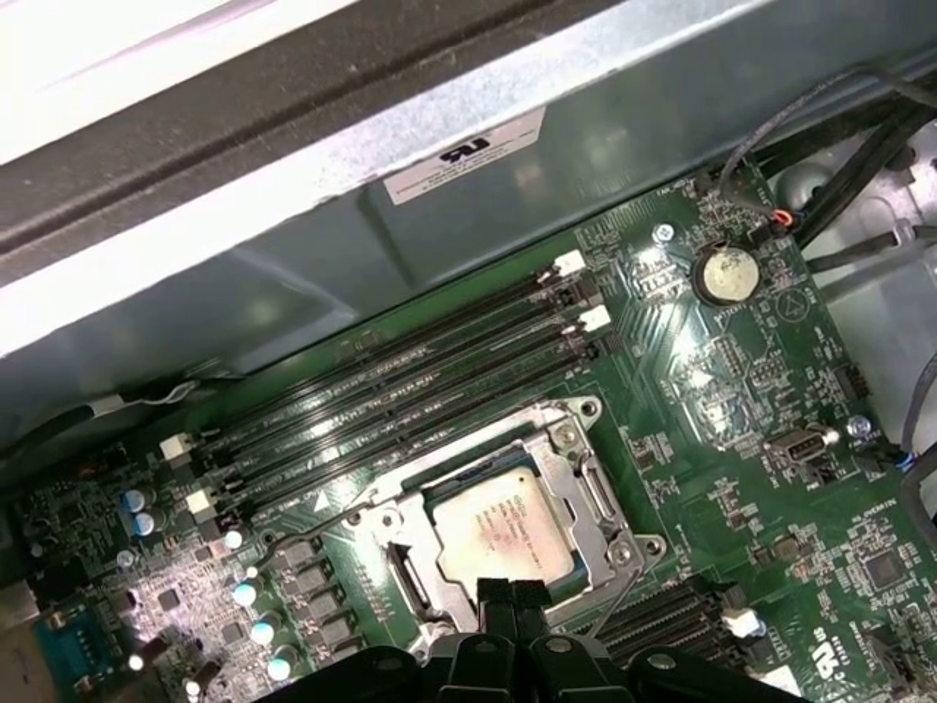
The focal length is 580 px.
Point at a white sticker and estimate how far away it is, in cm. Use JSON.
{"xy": [516, 135], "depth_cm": 10.4}
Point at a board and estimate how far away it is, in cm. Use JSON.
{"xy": [700, 381], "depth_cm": 21.2}
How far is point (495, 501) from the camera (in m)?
0.202
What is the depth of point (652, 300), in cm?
21.2
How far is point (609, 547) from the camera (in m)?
0.204
